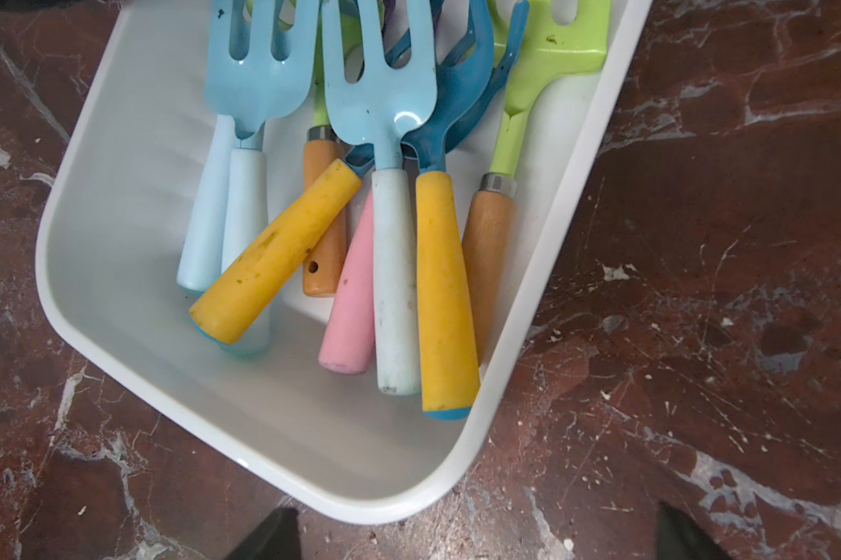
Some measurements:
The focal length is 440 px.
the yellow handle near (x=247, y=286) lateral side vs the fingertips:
Left
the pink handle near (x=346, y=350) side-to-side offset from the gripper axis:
Left by 64 mm
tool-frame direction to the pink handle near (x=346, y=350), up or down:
Down
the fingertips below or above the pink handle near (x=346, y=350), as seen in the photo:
Below
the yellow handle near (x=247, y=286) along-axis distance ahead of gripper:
119 mm
